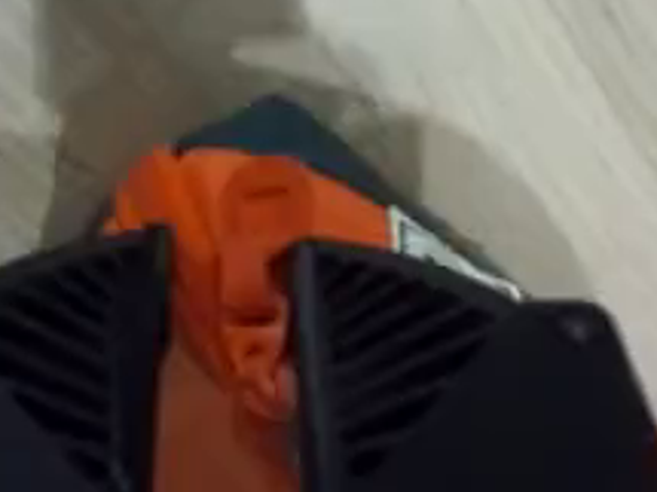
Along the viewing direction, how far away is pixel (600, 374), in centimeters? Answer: 14.8 cm
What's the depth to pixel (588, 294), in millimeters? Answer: 302 mm
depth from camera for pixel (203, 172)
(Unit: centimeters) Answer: 21.0 cm
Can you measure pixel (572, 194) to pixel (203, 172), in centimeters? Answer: 11.7 cm
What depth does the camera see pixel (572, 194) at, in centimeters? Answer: 29.1 cm
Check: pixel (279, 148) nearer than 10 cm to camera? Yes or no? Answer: no
